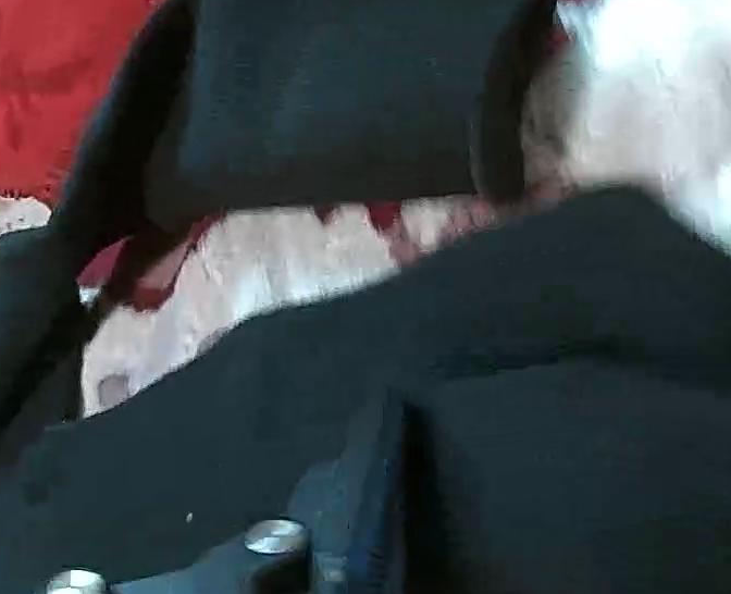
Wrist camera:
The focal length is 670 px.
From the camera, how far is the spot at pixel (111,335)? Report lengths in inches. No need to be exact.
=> That's 12 in.
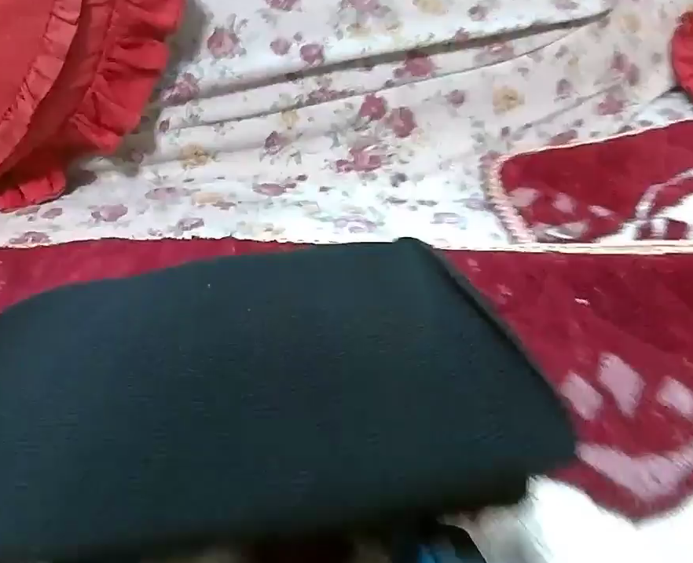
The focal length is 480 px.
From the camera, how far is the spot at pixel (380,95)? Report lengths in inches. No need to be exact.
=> That's 14 in.
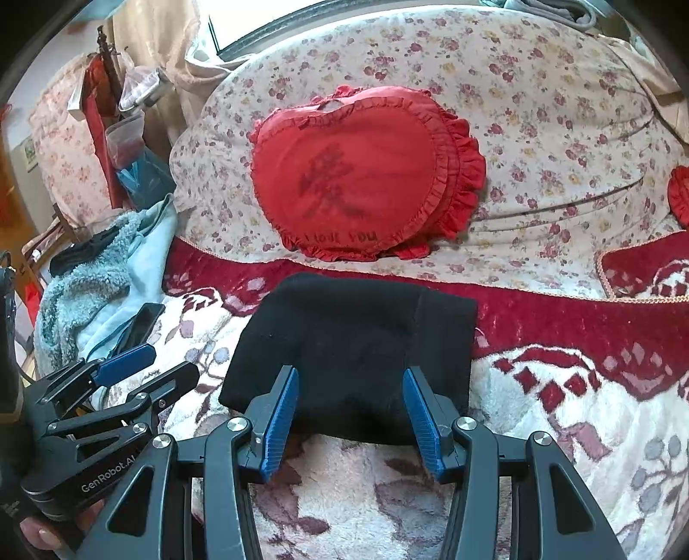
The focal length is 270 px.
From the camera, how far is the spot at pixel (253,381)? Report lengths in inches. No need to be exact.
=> That's 8 in.
